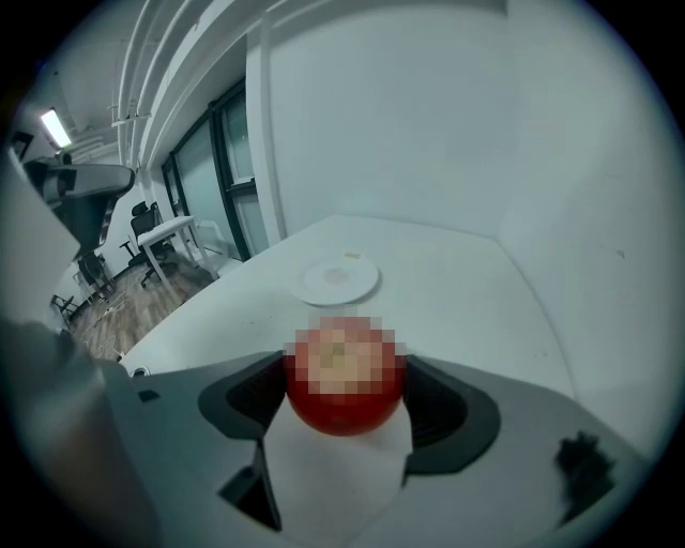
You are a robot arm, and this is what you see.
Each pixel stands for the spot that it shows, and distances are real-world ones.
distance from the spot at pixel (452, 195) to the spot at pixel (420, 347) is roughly 19in
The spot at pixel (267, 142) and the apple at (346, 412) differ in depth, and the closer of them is the apple at (346, 412).
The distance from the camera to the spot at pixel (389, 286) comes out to 10in.
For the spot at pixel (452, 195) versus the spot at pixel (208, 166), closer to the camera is the spot at pixel (452, 195).
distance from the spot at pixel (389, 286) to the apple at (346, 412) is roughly 8in
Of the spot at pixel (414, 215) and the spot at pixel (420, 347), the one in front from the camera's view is the spot at pixel (420, 347).
